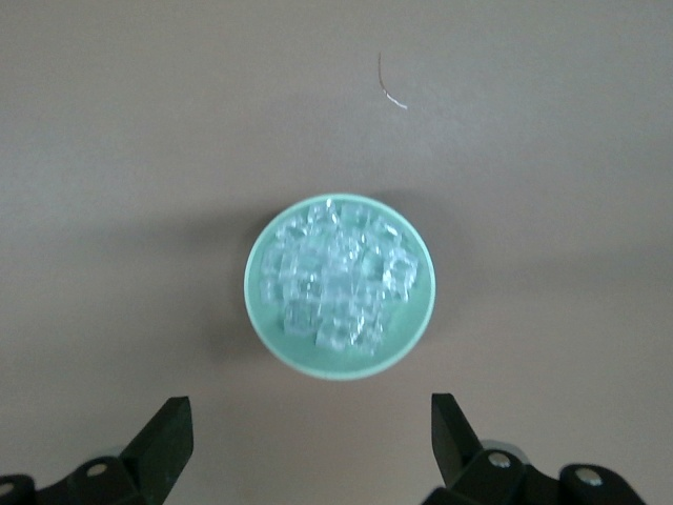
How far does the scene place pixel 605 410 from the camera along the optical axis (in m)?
0.362

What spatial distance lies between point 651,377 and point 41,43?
0.570 m

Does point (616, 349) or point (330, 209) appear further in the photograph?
point (616, 349)

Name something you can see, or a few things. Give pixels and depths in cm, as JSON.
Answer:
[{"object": "bowl", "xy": [263, 321], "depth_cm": 30.1}]

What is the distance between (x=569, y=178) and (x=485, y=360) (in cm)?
16.6

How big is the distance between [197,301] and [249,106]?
0.166m

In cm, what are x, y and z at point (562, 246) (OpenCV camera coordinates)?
(18.3, -0.6, 33.2)

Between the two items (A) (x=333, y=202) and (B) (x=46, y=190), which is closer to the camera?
(A) (x=333, y=202)

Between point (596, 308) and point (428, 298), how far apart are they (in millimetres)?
166

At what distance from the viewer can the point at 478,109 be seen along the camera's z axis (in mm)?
311

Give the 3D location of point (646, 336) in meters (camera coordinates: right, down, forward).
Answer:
(0.265, 0.071, 0.348)

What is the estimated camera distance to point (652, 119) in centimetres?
31.1

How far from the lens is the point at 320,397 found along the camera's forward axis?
363 mm

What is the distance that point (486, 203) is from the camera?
0.326 metres

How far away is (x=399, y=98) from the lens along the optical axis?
0.311 meters

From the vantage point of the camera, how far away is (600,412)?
0.363 metres

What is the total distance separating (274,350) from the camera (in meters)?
0.296

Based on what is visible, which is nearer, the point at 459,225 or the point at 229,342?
the point at 459,225
